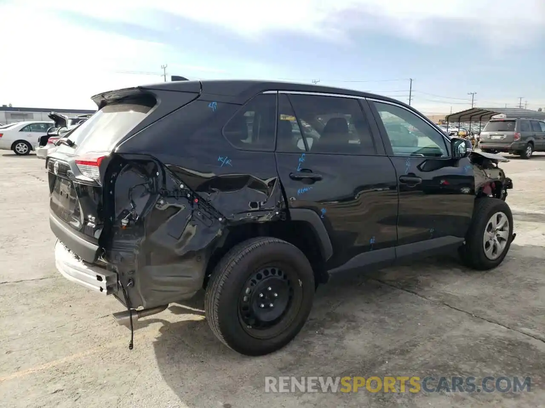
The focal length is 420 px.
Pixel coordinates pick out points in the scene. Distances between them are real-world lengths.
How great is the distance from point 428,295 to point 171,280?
2.58m

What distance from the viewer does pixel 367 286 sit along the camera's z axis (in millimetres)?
4211

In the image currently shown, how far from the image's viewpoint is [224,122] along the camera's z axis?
9.14ft

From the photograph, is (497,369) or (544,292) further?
(544,292)

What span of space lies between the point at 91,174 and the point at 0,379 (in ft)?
4.77

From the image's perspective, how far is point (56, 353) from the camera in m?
2.95

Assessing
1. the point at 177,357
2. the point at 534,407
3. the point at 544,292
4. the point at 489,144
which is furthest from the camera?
the point at 489,144

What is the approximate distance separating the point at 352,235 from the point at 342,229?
137 mm

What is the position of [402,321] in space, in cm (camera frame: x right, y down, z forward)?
(108, 97, 346)

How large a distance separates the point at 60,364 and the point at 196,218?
1410 millimetres

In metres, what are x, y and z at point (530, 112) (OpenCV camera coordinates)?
(40.77, -14.44, 65.94)

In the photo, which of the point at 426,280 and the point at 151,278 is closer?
the point at 151,278

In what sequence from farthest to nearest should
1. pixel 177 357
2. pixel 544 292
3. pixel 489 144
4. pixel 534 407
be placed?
1. pixel 489 144
2. pixel 544 292
3. pixel 177 357
4. pixel 534 407

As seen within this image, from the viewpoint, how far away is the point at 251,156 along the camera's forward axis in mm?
2820

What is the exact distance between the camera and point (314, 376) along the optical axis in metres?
2.71

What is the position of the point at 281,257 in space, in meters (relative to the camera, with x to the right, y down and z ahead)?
(0.06, 0.37, 2.85)

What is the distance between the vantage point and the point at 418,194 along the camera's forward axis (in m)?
3.74

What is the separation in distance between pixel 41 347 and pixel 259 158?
2097mm

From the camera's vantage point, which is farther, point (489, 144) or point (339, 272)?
point (489, 144)

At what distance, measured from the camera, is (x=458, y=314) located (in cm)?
356

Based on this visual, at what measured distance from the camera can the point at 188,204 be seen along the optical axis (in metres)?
2.56

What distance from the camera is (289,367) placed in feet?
9.18

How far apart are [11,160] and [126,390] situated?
18.0m
